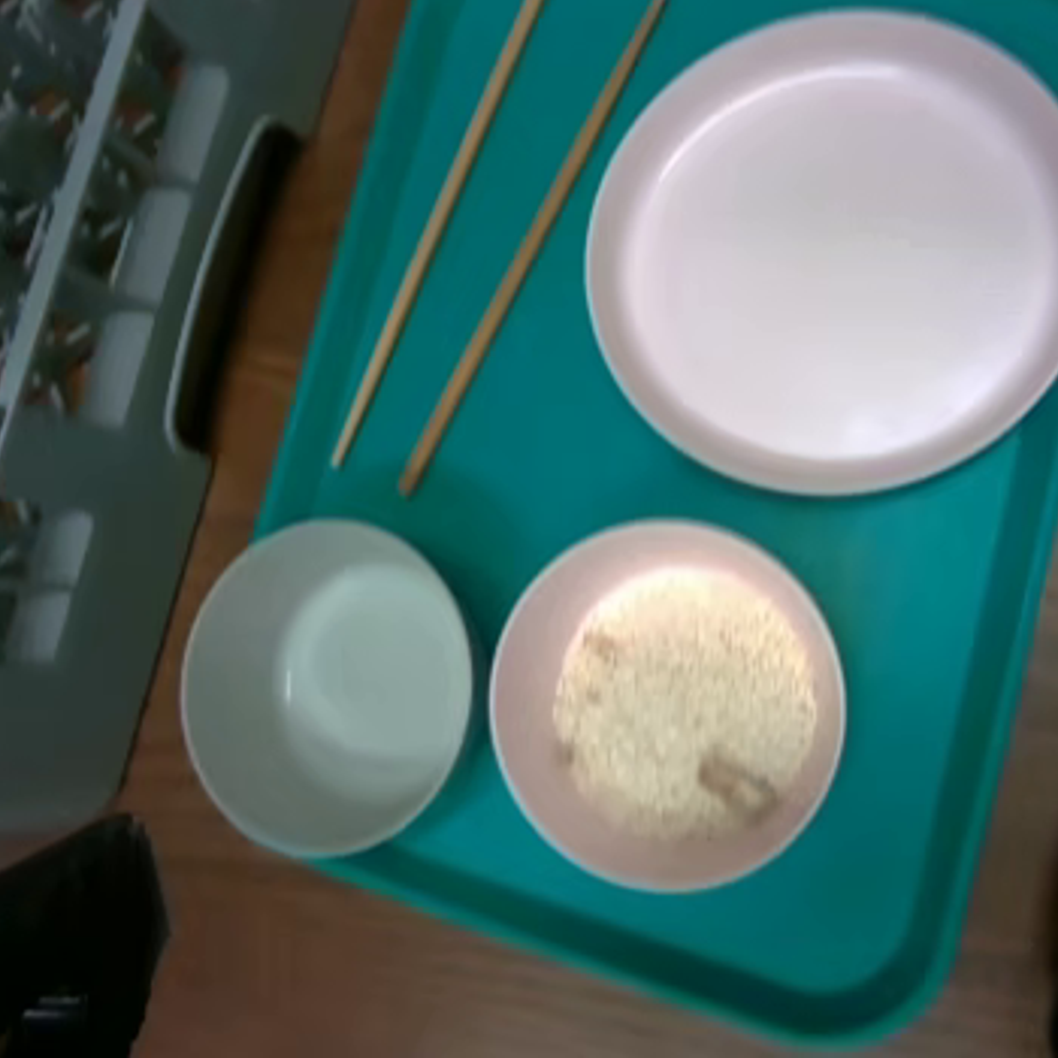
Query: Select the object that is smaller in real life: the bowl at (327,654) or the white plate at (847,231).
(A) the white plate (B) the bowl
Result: B
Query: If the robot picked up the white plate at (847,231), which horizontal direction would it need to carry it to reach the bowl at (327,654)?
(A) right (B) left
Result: B
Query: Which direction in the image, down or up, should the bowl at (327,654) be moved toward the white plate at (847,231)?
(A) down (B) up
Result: B
